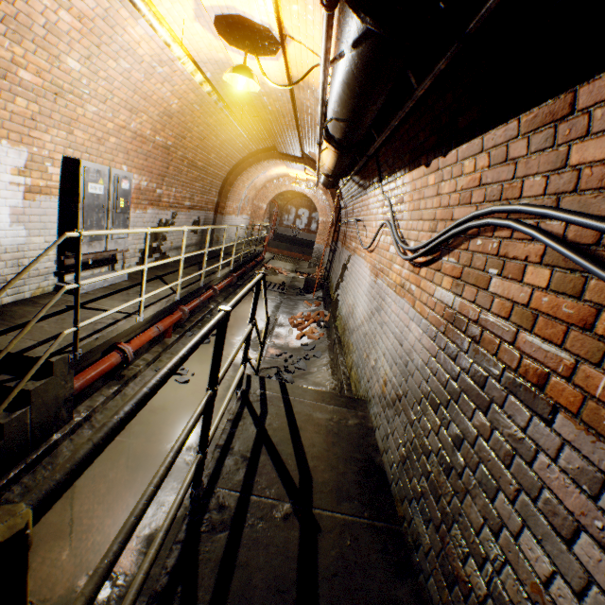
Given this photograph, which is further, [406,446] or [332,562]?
[406,446]

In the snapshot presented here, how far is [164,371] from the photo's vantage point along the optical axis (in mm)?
1001

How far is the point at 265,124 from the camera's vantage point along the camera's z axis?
7.21m

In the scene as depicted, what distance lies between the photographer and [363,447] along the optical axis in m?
2.71

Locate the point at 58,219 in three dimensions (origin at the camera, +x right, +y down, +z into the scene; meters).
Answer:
(-3.46, -1.17, 4.29)

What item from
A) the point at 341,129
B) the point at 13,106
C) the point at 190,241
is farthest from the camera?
the point at 190,241

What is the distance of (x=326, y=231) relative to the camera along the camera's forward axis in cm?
1686

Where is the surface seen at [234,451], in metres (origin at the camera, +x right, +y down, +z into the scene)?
(-0.52, 1.16, 2.35)

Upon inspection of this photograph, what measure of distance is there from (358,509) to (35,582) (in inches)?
91.4

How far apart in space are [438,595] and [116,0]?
5.55 metres

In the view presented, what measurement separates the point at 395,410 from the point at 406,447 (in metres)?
0.37

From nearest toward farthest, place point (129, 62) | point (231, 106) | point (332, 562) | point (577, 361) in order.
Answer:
point (577, 361), point (332, 562), point (129, 62), point (231, 106)

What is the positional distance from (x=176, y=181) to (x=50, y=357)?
5.63 m

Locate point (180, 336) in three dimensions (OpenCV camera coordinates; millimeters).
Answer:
(-2425, 665, 5992)

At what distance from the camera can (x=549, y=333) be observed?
46.1 inches

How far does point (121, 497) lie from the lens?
2812mm

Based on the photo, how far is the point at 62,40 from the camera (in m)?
3.22

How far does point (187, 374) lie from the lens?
16.2 feet

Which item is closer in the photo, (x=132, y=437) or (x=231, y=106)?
(x=132, y=437)

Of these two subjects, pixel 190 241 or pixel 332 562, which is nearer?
pixel 332 562

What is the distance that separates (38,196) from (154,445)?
3.49 meters

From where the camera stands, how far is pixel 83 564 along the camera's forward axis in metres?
2.27

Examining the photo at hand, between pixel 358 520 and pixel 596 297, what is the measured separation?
189 cm
